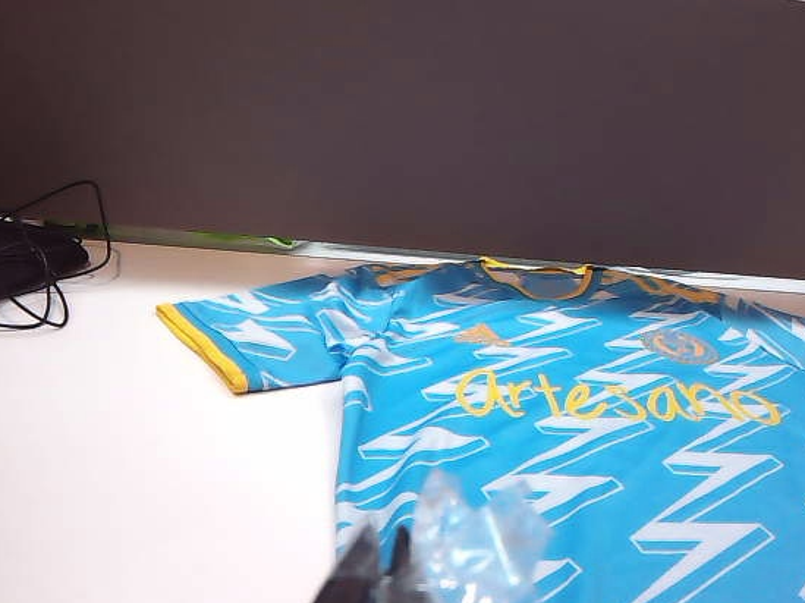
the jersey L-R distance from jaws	0.192 metres to the right
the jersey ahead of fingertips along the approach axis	0.309 metres
